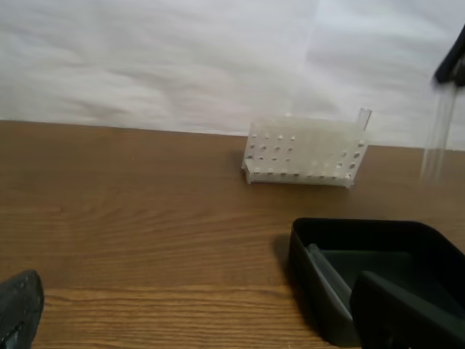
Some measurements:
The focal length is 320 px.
Q: I need the approach-axis distance from the fingertips to the black tray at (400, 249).
A. 24.0 cm
B. 16.4 cm
A: A.
Q: The black tray - right of the hand or not?
A. Yes
B. No
A: A.
